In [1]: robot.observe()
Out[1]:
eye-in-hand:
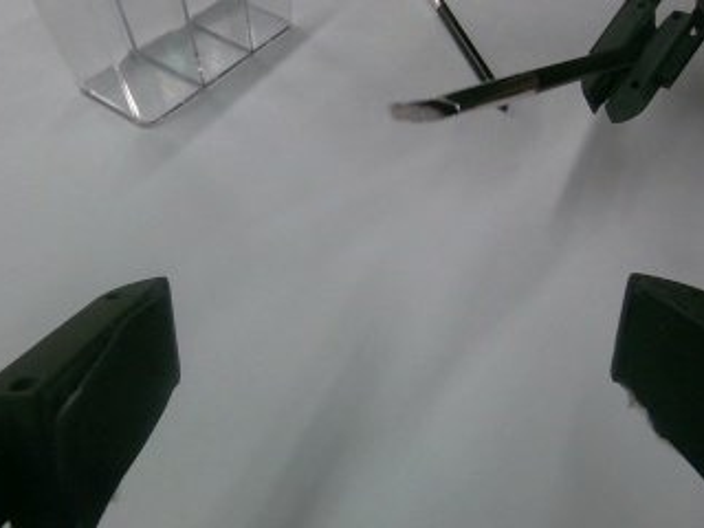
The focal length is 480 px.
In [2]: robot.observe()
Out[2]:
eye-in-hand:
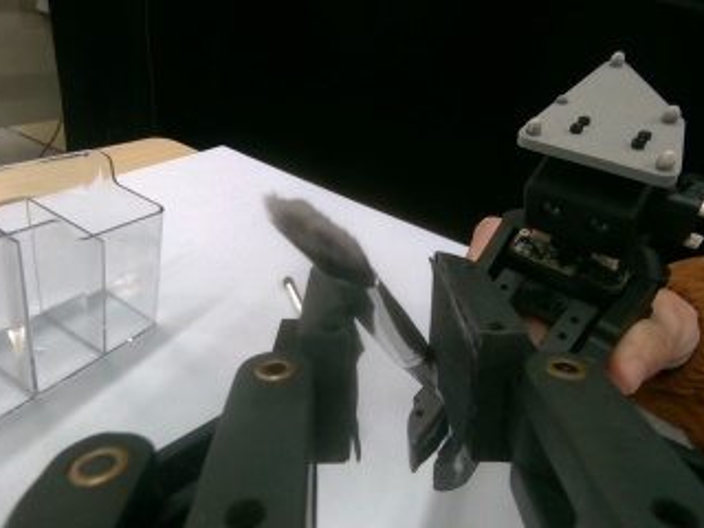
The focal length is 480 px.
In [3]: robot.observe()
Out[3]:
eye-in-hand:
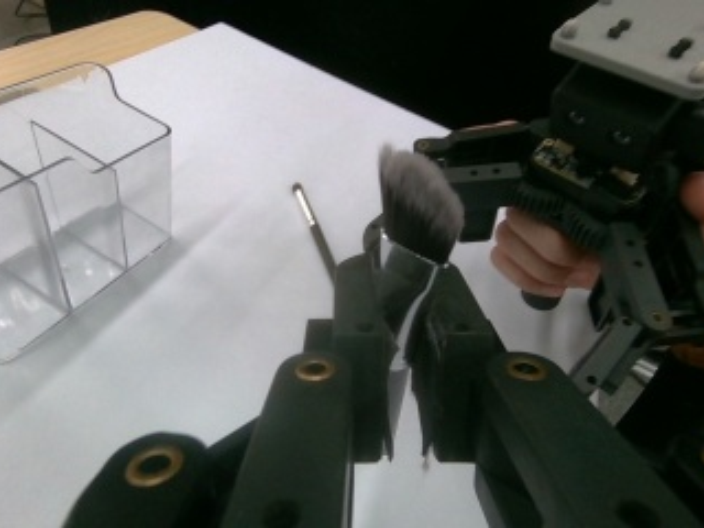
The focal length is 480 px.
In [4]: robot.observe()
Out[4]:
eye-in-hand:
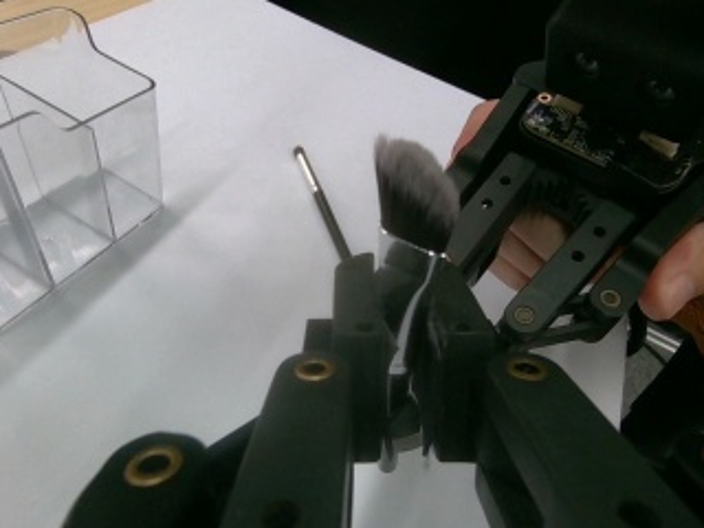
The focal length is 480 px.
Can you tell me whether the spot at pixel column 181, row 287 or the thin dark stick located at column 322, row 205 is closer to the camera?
Comparing the spot at pixel column 181, row 287 with the thin dark stick located at column 322, row 205, the nearer to the camera is the spot at pixel column 181, row 287.

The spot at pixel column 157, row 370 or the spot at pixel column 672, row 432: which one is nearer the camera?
Checking the spot at pixel column 157, row 370 against the spot at pixel column 672, row 432, the one with less depth is the spot at pixel column 157, row 370.

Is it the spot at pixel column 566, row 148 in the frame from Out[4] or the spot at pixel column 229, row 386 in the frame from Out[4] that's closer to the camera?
From the camera's viewpoint, the closer of the spot at pixel column 566, row 148 in the frame from Out[4] and the spot at pixel column 229, row 386 in the frame from Out[4] is the spot at pixel column 566, row 148 in the frame from Out[4].

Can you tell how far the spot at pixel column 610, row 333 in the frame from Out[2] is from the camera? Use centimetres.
The distance from the camera to the spot at pixel column 610, row 333 in the frame from Out[2] comes out to 18.0 cm.

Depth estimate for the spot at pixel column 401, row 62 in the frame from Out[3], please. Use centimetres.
The camera sees the spot at pixel column 401, row 62 in the frame from Out[3] at a depth of 94.6 cm.

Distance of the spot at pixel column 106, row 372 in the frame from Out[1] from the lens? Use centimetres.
The spot at pixel column 106, row 372 in the frame from Out[1] lies at roughly 6.7 cm from the camera.

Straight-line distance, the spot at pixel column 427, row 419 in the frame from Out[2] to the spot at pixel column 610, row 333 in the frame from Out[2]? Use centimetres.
The direct distance between the spot at pixel column 427, row 419 in the frame from Out[2] and the spot at pixel column 610, row 333 in the frame from Out[2] works out to 8.0 cm.

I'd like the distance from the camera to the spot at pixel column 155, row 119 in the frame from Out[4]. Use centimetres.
The spot at pixel column 155, row 119 in the frame from Out[4] sits 24.9 cm from the camera.

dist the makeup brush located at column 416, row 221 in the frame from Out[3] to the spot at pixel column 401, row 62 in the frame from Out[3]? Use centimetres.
Straight-line distance, the makeup brush located at column 416, row 221 in the frame from Out[3] to the spot at pixel column 401, row 62 in the frame from Out[3]: 95.4 cm.

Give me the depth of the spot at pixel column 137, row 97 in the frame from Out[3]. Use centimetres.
The spot at pixel column 137, row 97 in the frame from Out[3] sits 42.2 cm from the camera.

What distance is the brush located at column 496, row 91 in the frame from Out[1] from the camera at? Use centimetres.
The brush located at column 496, row 91 in the frame from Out[1] has a depth from the camera of 13.0 cm.

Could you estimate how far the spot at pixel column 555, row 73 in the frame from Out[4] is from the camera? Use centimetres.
The camera sees the spot at pixel column 555, row 73 in the frame from Out[4] at a depth of 14.3 cm.

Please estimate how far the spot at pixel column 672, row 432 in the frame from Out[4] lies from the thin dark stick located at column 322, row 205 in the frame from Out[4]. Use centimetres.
Measured in 3D, the distance from the spot at pixel column 672, row 432 in the frame from Out[4] to the thin dark stick located at column 322, row 205 in the frame from Out[4] is 39.4 cm.

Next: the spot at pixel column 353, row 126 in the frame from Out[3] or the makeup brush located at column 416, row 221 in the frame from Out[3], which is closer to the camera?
The nearer to the camera, of the spot at pixel column 353, row 126 in the frame from Out[3] and the makeup brush located at column 416, row 221 in the frame from Out[3], is the makeup brush located at column 416, row 221 in the frame from Out[3].

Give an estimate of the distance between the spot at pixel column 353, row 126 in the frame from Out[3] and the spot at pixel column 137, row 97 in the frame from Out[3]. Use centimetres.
The vector from the spot at pixel column 353, row 126 in the frame from Out[3] to the spot at pixel column 137, row 97 in the frame from Out[3] has a length of 20.1 cm.

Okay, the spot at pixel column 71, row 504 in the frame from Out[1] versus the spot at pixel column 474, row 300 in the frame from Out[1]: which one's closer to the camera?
Comparing how far the spot at pixel column 71, row 504 in the frame from Out[1] and the spot at pixel column 474, row 300 in the frame from Out[1] are from the camera, the nearer is the spot at pixel column 71, row 504 in the frame from Out[1].

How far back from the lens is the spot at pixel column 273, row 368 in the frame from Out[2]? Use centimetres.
Looking through the camera, the spot at pixel column 273, row 368 in the frame from Out[2] is about 7.2 cm away.

